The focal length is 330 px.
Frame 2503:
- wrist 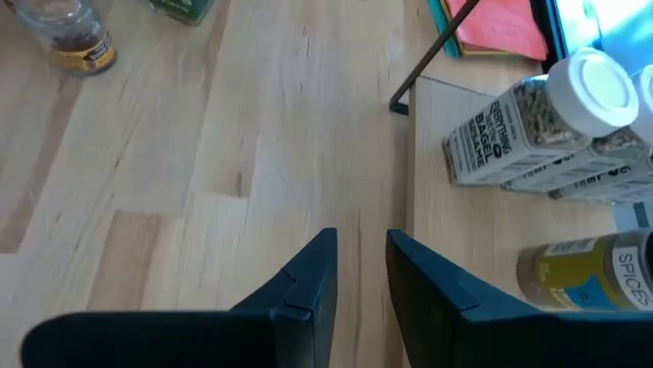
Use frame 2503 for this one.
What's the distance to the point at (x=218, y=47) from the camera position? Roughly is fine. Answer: 28 cm
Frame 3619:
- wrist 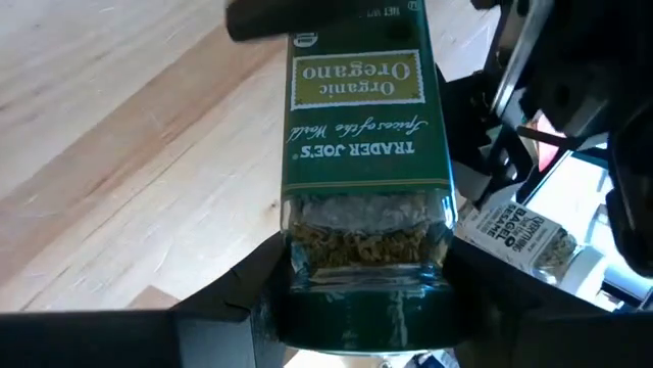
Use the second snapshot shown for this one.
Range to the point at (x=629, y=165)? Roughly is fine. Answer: 11 cm
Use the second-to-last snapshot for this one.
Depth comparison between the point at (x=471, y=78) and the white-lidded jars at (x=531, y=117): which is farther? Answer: the point at (x=471, y=78)
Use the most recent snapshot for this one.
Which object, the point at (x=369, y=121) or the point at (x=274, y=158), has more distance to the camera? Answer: the point at (x=274, y=158)
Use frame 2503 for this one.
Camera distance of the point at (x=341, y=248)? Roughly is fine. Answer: 26 cm
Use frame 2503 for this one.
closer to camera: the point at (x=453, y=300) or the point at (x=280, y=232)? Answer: the point at (x=453, y=300)
